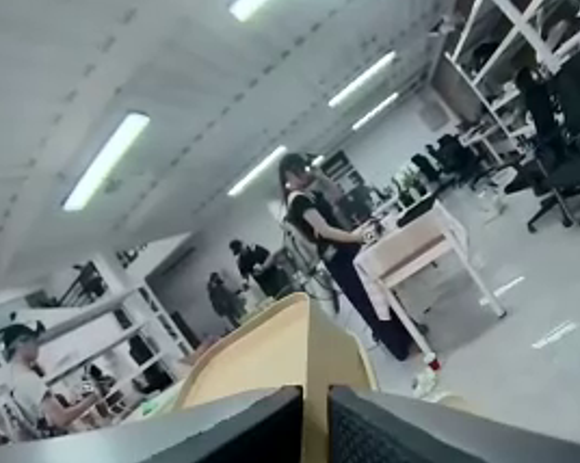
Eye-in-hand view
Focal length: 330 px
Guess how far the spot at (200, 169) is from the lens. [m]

about 4.627 m

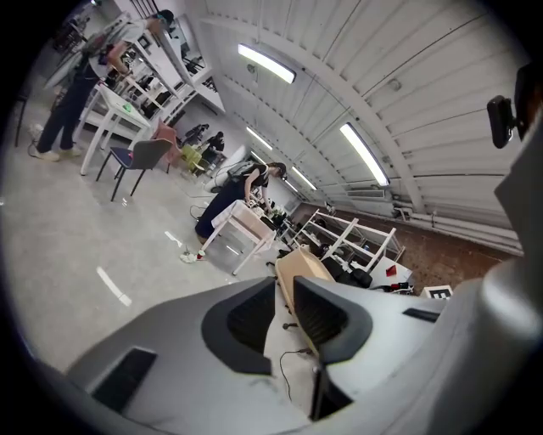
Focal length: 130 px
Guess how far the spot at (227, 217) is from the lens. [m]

about 1.367 m

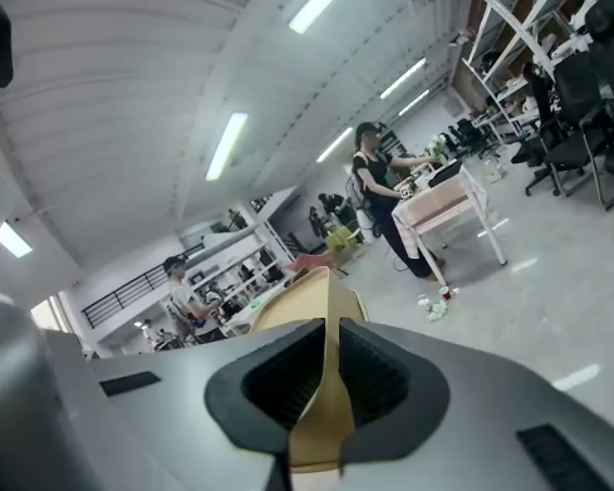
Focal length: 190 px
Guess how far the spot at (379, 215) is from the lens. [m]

about 1.475 m

